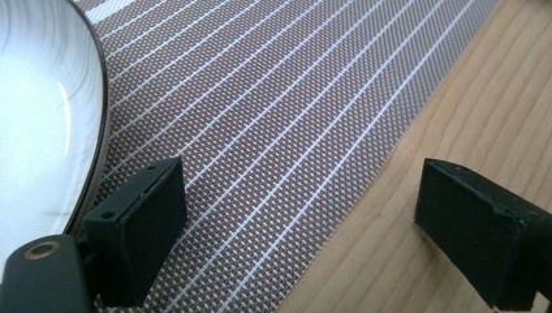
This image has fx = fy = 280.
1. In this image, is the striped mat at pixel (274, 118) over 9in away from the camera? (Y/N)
N
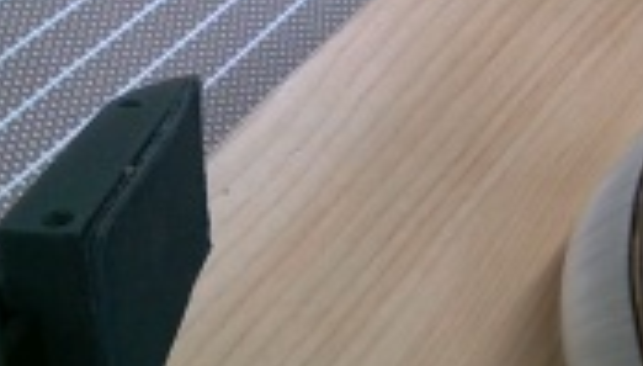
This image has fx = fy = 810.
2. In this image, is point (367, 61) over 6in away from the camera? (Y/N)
Y
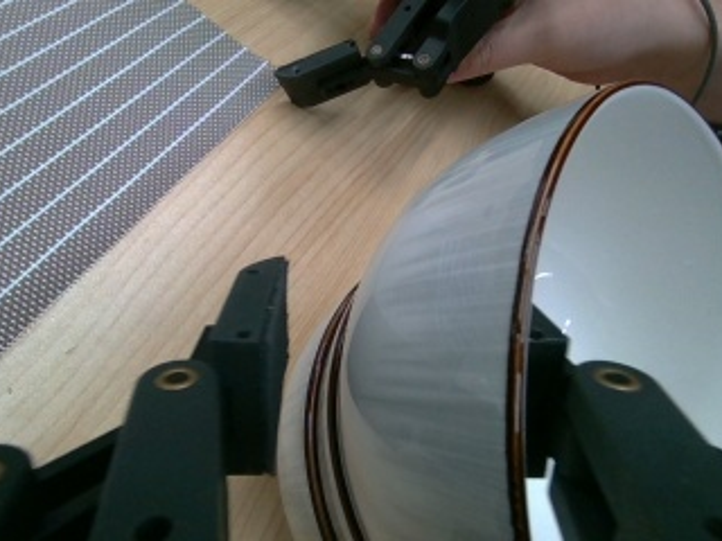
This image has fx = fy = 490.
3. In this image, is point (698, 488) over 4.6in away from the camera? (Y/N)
N
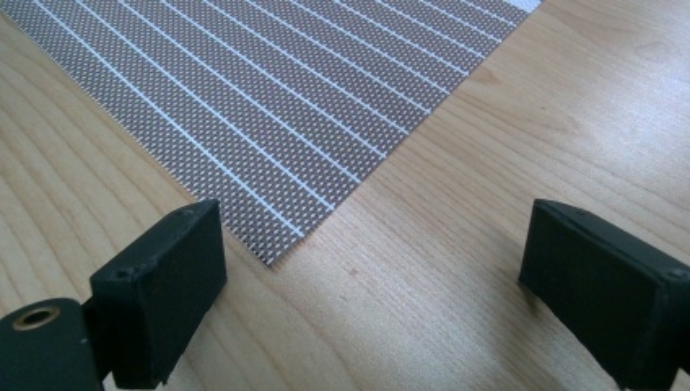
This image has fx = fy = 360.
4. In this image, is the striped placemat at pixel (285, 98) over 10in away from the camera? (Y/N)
N
